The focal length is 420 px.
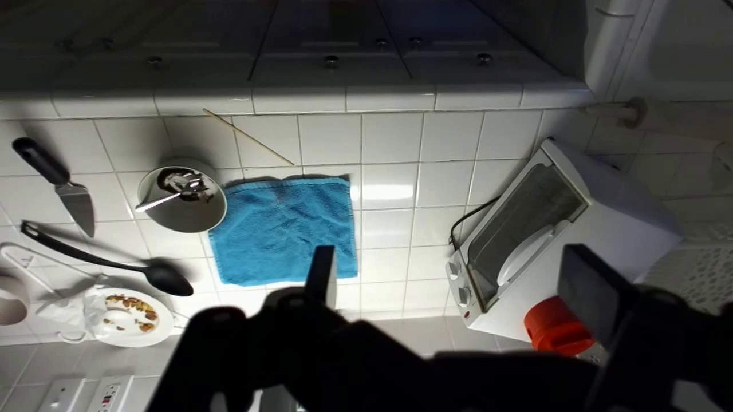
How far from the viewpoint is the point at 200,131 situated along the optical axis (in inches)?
28.44

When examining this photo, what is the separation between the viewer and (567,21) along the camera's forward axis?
0.790 meters

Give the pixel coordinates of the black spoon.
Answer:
(168,278)

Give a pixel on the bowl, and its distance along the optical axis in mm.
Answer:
[183,220], 777 mm

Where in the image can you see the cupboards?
(326, 34)

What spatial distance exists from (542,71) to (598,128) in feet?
0.497

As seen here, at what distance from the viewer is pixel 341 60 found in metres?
0.807

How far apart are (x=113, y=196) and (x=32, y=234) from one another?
0.598 feet

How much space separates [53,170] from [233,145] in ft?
0.970

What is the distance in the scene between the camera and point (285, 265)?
928 millimetres

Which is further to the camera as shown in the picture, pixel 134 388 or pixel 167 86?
pixel 134 388

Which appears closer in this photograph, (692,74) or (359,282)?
(692,74)

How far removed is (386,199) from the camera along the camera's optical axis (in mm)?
852

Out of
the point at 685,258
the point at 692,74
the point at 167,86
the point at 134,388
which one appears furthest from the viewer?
the point at 685,258

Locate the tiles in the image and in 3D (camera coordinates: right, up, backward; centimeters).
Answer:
[386, 191], at (3.3, 3.5, -84.0)

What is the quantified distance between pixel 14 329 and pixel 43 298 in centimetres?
14.8

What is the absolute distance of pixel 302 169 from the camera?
788 millimetres

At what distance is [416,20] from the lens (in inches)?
39.97

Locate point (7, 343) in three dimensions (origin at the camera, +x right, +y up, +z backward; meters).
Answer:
(-0.852, -0.315, -0.991)

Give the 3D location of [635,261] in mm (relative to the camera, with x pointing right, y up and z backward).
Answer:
(465, -91, -736)

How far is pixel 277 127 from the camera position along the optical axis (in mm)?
730
